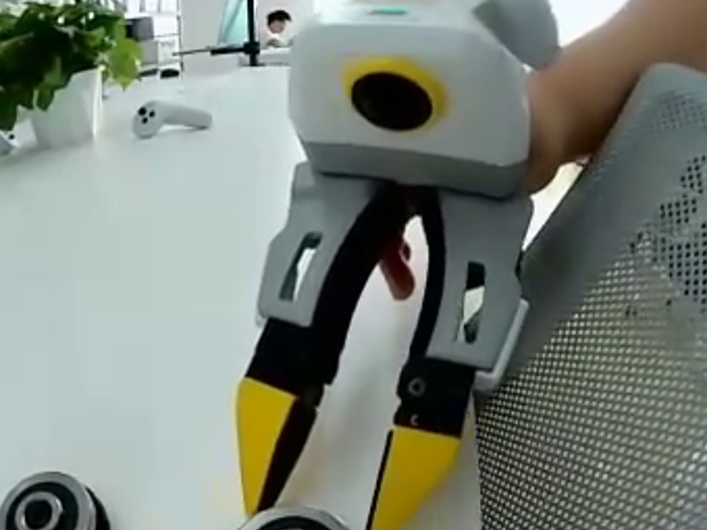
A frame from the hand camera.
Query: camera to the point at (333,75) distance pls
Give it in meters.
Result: 0.107 meters
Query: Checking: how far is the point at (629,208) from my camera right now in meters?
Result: 0.182 meters
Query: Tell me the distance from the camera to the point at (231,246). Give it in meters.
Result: 0.307 meters
